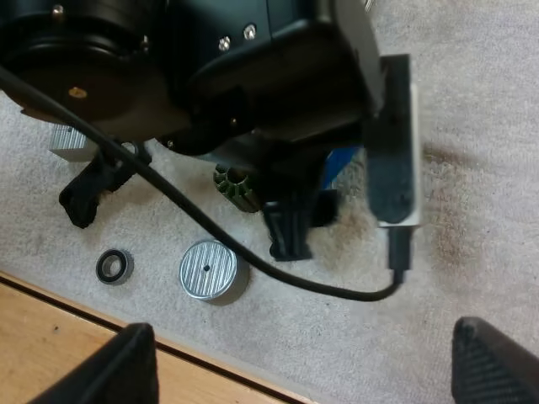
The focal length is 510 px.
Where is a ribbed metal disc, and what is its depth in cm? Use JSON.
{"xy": [208, 267], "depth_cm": 39.5}
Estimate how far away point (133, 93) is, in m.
0.184
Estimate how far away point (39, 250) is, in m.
0.480
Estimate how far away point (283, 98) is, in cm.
19.7
